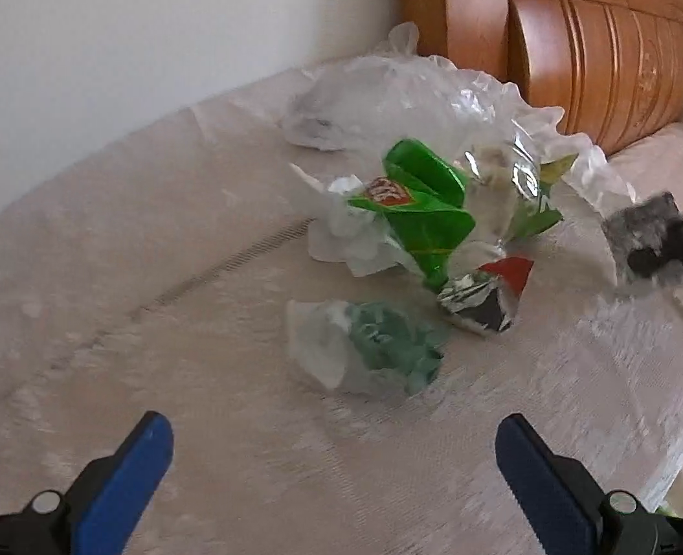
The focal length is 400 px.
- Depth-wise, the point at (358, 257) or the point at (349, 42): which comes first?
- the point at (358, 257)
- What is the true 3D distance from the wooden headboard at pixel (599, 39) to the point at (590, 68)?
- 79mm
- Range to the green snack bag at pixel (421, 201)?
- 216mm
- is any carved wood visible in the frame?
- yes, at the top right
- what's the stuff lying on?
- a pale beige-pink fabric surface
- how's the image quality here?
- It's a bit soft and grainy, but the main items are still easy to make out.
